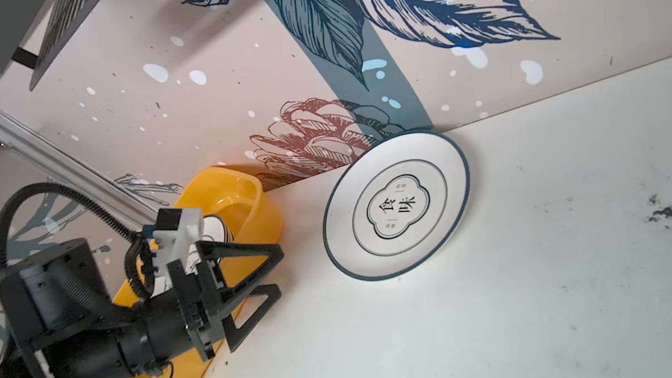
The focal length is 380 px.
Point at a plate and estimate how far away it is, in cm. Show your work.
Position in the image: (399, 197)
Edges: (332, 261), (460, 149)
Apparent span = sqrt((460 - 332)**2 + (261 - 149)**2) = 170 px
True span ~ 18.2 cm
Distance from the camera = focal length * true span / apparent span = 380 * 18.2 / 170 = 40.7 cm
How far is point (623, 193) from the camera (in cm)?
29.1
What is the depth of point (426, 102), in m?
0.443
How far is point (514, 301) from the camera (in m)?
0.302
